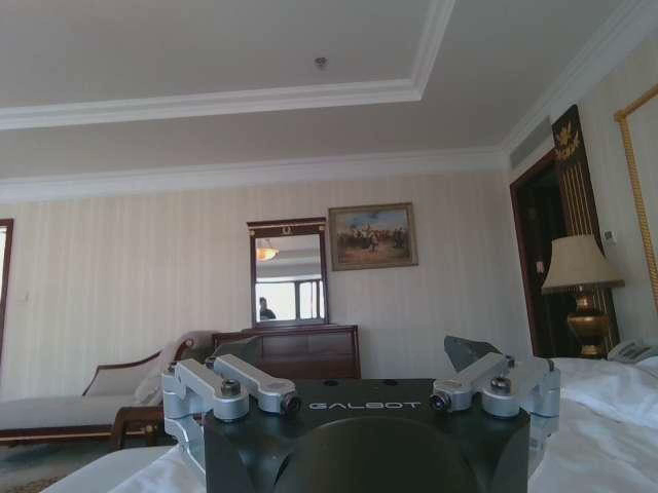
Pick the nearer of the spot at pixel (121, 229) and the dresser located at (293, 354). The dresser located at (293, 354) is closer to the camera.
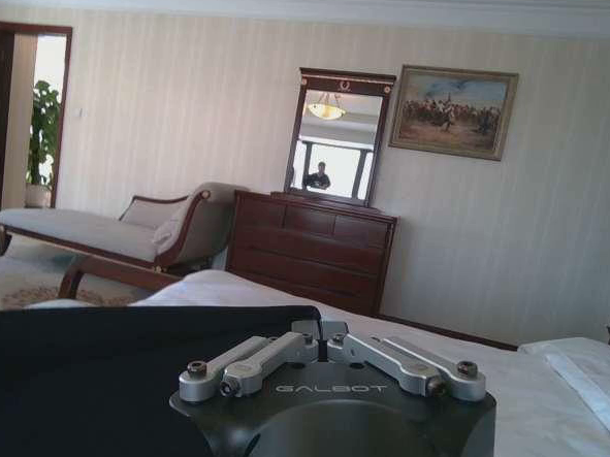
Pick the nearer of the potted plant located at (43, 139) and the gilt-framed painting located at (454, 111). The gilt-framed painting is closer to the camera.
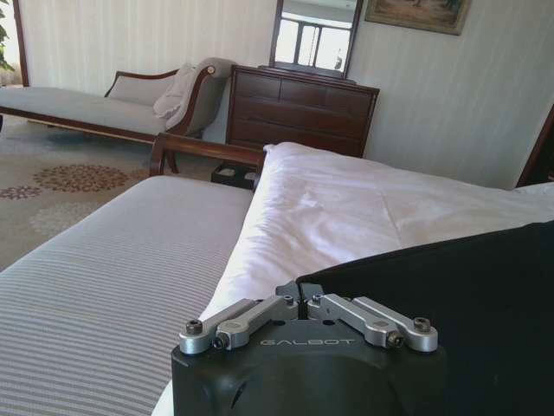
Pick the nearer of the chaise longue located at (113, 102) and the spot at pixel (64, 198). The spot at pixel (64, 198) is closer to the camera.
